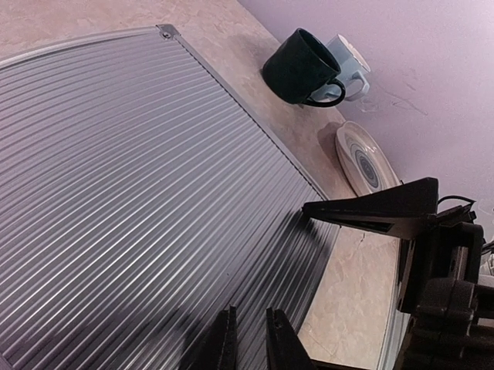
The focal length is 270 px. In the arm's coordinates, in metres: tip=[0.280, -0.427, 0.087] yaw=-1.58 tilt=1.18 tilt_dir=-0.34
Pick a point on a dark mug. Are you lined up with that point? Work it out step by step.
Dark mug: pixel (302, 65)
Going straight down, the gripper lands at: (221, 324)
Gap right in the picture ≈ 0.107 m
Gap up in the picture ≈ 0.307 m
Picture right, in the arm's axes = (cos(yaw), sin(yaw)) = (cos(-1.58), sin(-1.58)) = (-0.009, -1.000)
Picture up, in the arm's axes = (-sin(yaw), cos(yaw)) = (1.000, -0.009)
Move = gap right · picture right + gap up · picture up = 0.107 · (-0.009, -1.000) + 0.307 · (1.000, -0.009) = (0.306, -0.110) m
Target = tip + move = (0.280, -0.427) + (0.306, -0.110) = (0.586, -0.537) m
Distance to move = √(0.306² + (-0.110)²) = 0.325 m
Lined up (within 0.02 m)? 0.325 ≥ 0.02, so no
